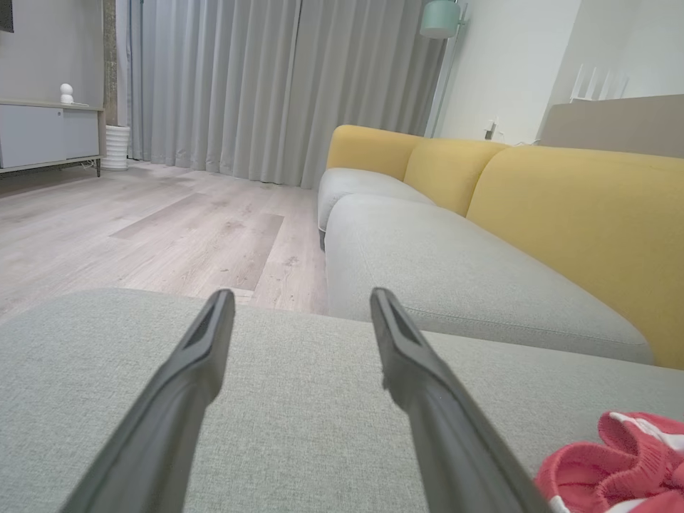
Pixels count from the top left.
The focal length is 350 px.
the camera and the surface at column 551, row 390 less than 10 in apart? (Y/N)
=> N
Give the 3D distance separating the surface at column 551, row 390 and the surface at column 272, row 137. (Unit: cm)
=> 347.8 cm
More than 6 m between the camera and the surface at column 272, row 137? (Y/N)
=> N
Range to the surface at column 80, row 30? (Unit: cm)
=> 241.5 cm
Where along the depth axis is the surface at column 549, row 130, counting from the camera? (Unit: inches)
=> 68.2 in
